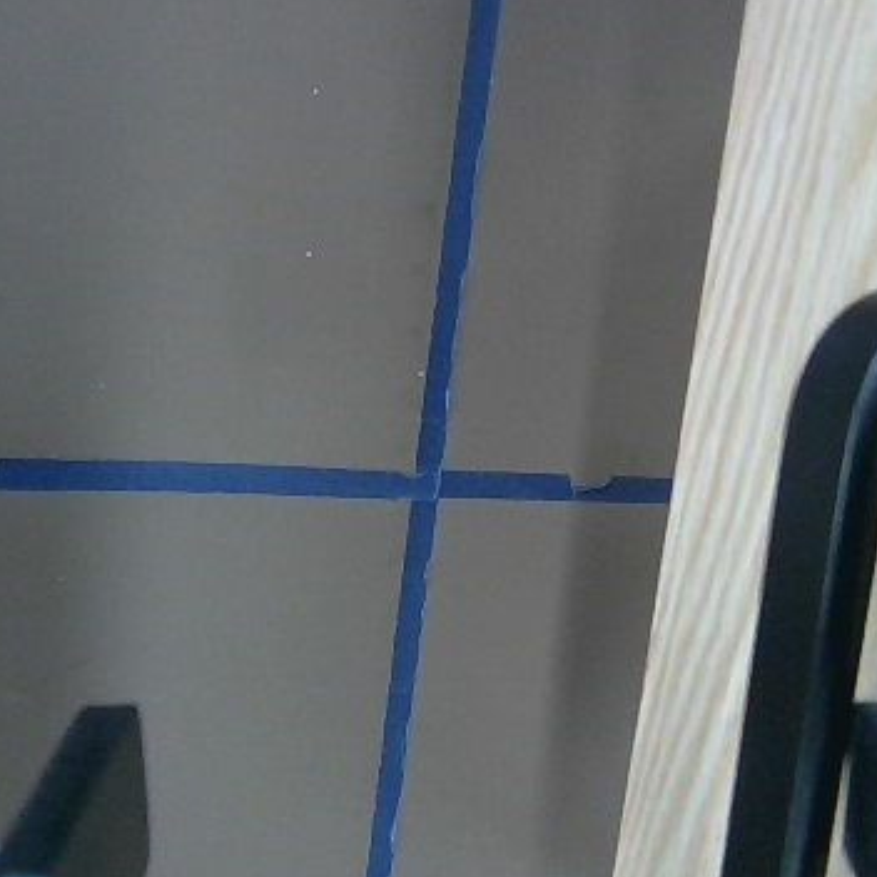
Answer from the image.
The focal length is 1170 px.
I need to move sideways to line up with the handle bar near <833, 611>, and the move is 3.9 centimetres to the right.
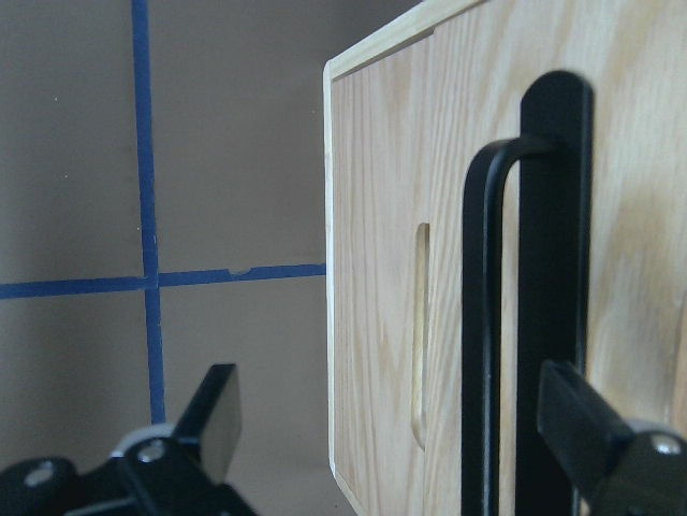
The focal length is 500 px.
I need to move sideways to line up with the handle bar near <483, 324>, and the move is 2.8 centimetres to the right.
